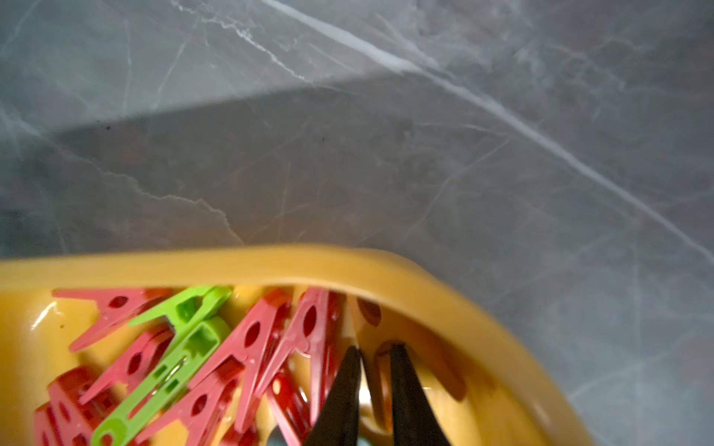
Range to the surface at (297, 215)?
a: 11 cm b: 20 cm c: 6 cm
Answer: a
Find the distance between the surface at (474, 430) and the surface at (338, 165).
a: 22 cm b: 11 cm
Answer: b
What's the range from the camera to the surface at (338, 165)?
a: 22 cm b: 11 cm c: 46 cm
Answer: b
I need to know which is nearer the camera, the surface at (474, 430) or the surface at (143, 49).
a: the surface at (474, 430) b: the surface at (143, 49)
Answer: a
